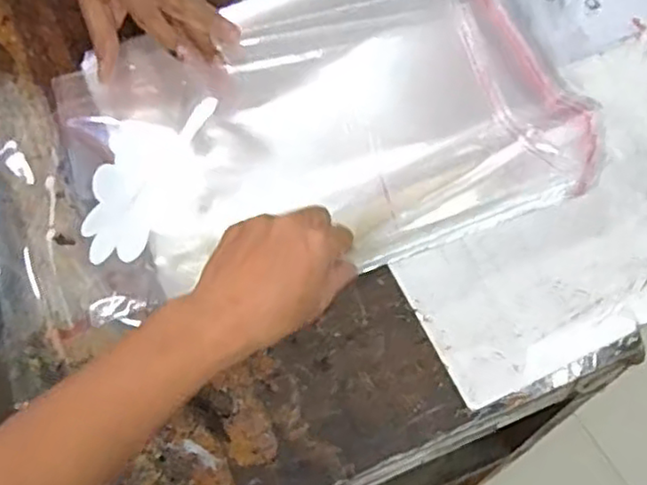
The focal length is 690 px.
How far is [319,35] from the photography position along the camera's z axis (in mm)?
681

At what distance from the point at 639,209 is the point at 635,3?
24.9 cm

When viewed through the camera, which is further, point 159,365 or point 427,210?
point 427,210

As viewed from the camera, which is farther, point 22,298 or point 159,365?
point 22,298

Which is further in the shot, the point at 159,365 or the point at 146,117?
the point at 146,117

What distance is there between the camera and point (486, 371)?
555 mm

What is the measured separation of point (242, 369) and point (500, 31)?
1.301 ft

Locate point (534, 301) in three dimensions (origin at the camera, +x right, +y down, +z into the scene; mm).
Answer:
(180, 51, 576)

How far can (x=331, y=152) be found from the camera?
64.4 centimetres

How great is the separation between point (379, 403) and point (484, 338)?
0.105 metres

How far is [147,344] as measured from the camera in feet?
1.322

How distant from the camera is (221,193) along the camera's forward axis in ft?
1.988

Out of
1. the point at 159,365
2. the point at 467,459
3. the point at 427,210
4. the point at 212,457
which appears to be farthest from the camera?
the point at 467,459

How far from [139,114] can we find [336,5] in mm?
214

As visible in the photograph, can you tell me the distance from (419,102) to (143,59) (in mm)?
257

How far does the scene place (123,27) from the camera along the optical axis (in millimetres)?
664

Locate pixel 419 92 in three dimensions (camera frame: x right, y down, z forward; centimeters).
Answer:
(9.1, -13.7, 66.3)

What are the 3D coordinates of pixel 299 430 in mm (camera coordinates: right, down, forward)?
(-19, 152, 536)

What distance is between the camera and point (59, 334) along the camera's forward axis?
58.4 centimetres

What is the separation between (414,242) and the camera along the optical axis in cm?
59.2

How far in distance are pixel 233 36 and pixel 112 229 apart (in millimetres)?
220

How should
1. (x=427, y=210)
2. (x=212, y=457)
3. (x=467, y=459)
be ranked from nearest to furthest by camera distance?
(x=212, y=457) → (x=427, y=210) → (x=467, y=459)

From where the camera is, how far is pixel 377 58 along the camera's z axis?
67.6 centimetres
